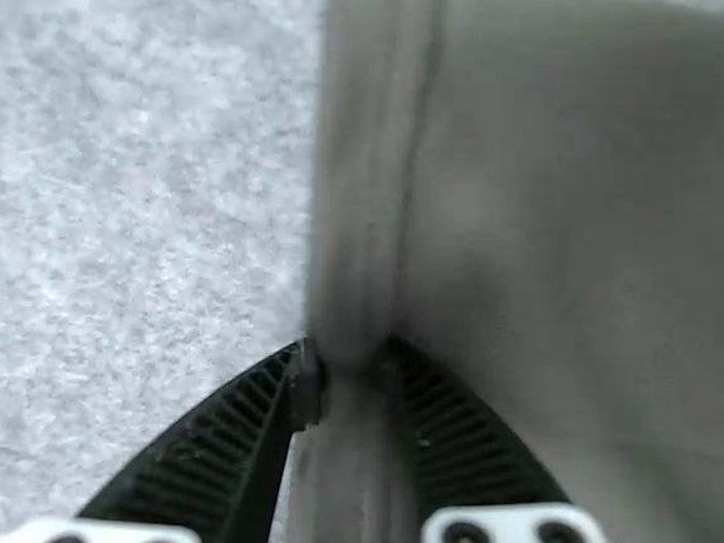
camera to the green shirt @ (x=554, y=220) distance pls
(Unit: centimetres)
It's about 11.2 centimetres away.

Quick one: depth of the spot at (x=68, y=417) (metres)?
The spot at (x=68, y=417) sits about 0.127 metres away.

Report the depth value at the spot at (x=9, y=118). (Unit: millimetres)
Looks like 103 millimetres.

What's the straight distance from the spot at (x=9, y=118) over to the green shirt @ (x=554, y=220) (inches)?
About 4.1 inches.

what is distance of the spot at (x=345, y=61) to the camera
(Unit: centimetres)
Looks like 10.0 centimetres.

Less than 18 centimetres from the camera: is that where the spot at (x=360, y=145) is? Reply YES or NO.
YES

